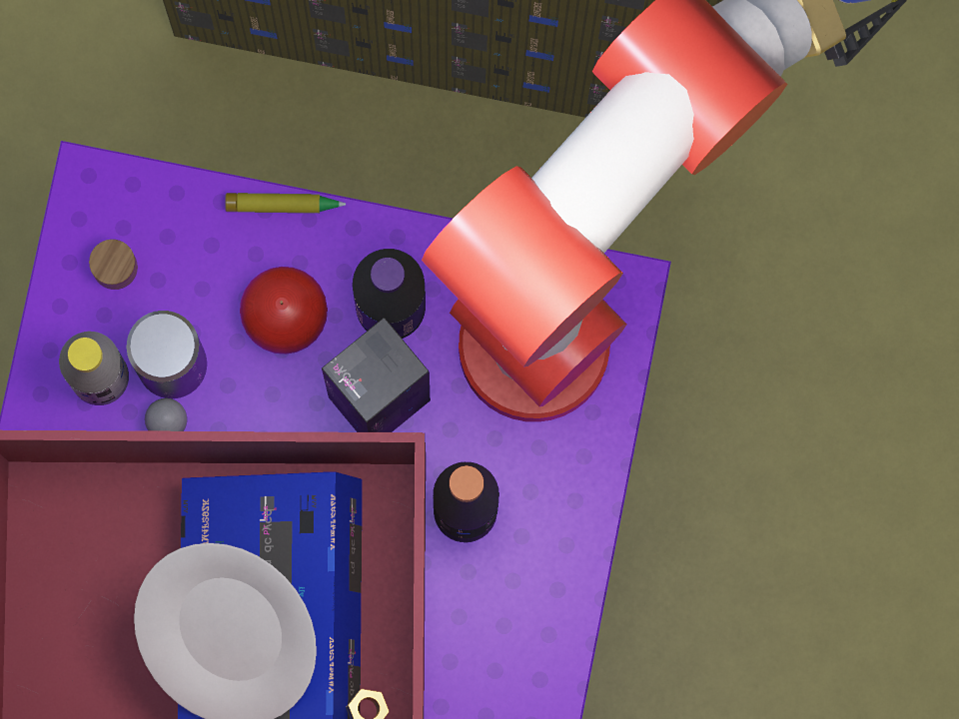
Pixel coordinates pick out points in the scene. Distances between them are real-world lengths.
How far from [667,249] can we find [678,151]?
1.32 m

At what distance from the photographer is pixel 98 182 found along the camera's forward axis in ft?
11.37

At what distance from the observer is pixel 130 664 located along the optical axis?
339.5 centimetres

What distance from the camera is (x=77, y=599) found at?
340.3 centimetres

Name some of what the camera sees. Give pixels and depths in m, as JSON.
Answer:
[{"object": "bottle", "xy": [466, 501], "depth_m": 3.205}]

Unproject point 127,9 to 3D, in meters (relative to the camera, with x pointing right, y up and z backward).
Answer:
(-0.413, 0.411, -4.279)

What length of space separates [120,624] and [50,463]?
16.5 cm

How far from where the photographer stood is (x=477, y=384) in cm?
340.4

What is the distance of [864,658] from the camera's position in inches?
164.36

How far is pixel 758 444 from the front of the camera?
4.21 meters

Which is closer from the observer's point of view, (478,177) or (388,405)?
(388,405)

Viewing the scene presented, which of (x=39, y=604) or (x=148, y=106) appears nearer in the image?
(x=39, y=604)

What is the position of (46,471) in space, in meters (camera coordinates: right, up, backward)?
(-0.406, -0.105, -3.420)

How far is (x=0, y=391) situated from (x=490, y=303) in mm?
1482

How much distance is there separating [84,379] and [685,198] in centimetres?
112.7

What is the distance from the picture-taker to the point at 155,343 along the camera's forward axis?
10.888 ft

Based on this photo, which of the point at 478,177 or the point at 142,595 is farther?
the point at 478,177

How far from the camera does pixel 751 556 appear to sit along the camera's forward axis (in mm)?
4191
